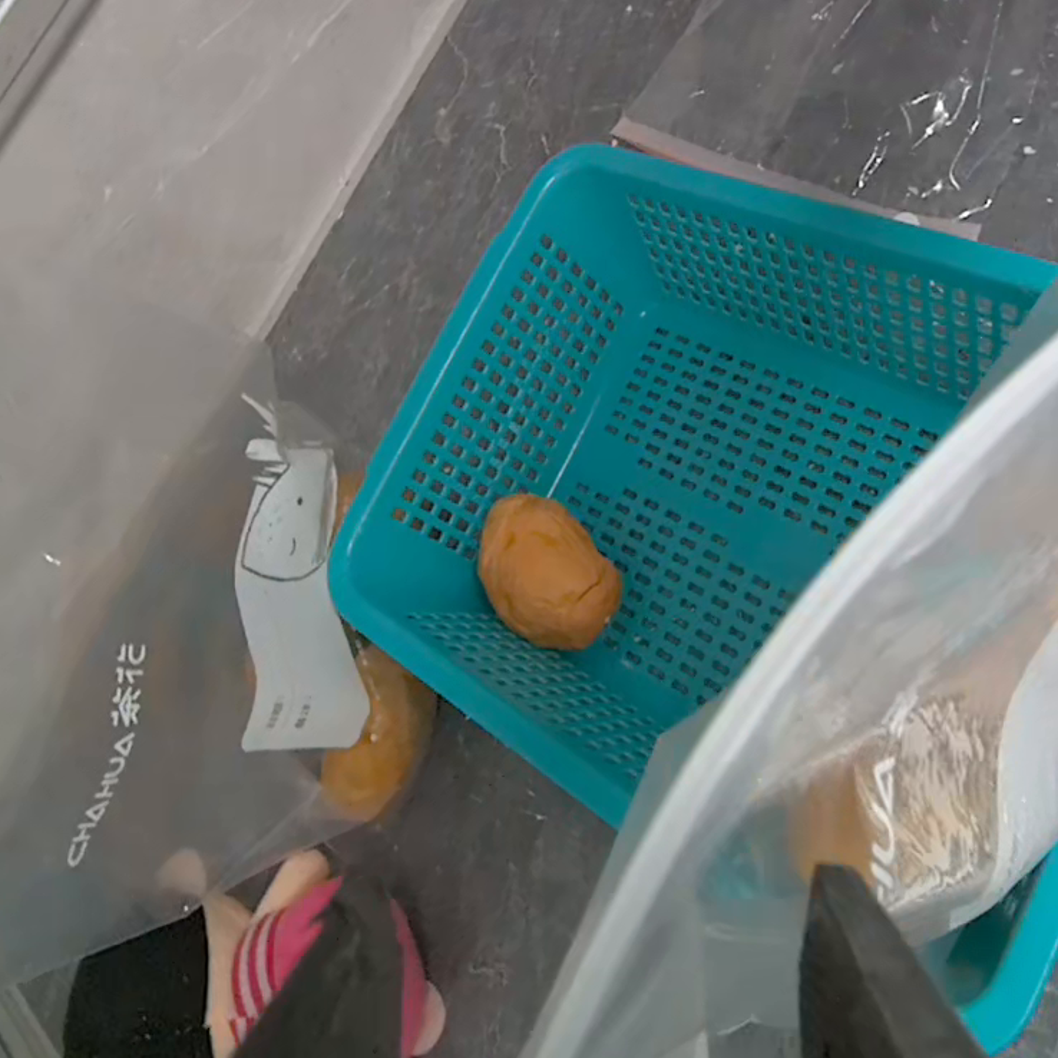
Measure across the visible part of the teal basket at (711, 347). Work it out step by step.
Actual size: about 26.8 cm
Edge pixels: (443, 696), (820, 200)
Size in the image = sqrt((820 - 443)^2 + (696 - 200)^2) = 623 px
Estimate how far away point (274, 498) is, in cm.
44.0
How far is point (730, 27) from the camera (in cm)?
61.8
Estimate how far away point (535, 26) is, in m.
0.731
